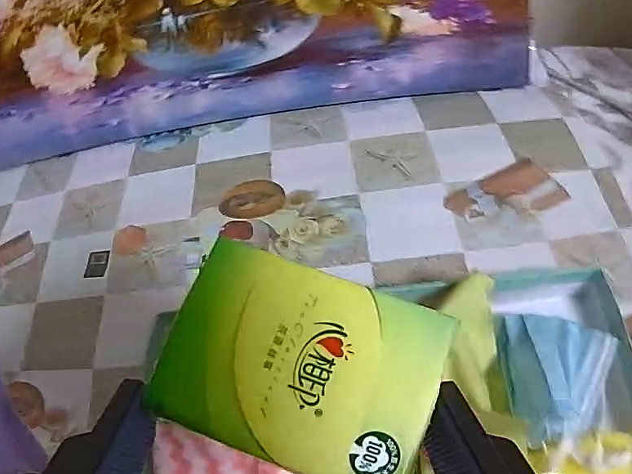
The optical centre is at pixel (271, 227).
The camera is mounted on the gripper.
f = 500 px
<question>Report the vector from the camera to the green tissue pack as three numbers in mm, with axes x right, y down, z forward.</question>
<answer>[7, 26, 106]</answer>
